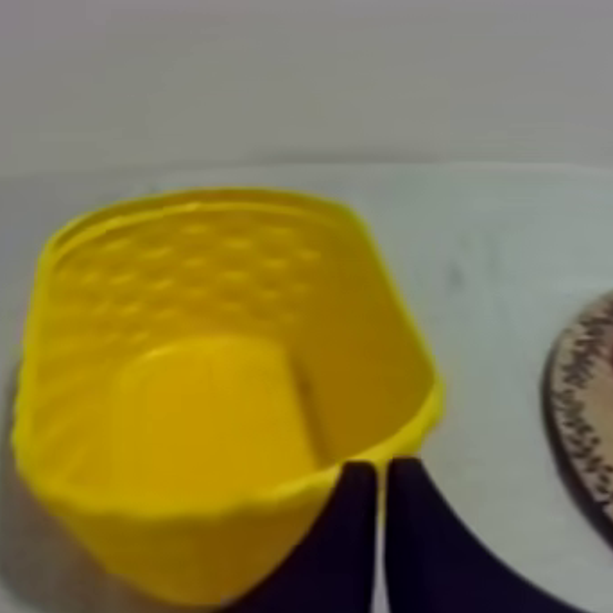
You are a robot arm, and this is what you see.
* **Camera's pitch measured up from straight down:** 51 degrees
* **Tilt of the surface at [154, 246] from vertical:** 10 degrees
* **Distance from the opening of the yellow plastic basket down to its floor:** 11 cm
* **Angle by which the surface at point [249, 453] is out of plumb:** 90 degrees
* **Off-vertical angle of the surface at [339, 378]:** 23 degrees
